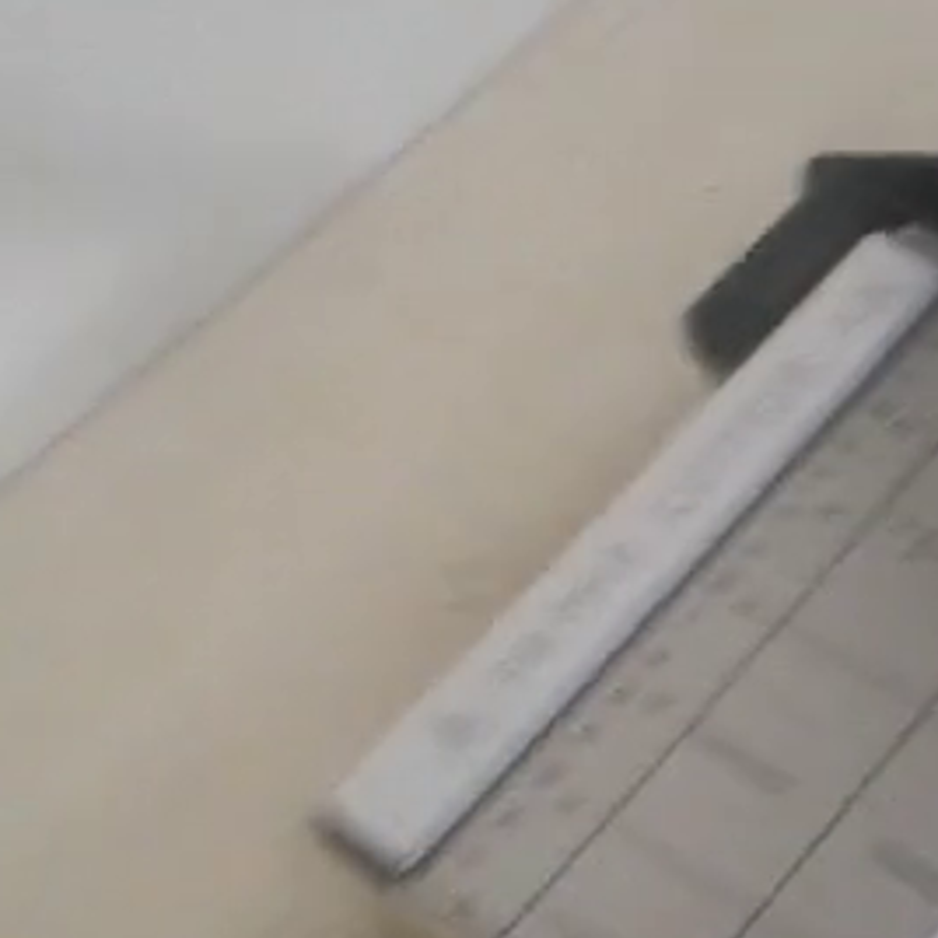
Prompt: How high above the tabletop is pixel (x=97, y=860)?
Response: 0.000 m

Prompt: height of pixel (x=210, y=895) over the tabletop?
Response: 0.000 m

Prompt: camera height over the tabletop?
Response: 0.296 m

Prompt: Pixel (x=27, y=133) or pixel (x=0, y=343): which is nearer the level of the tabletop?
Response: pixel (x=0, y=343)

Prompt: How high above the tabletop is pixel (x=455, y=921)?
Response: 0.036 m

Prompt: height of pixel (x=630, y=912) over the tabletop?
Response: 0.036 m

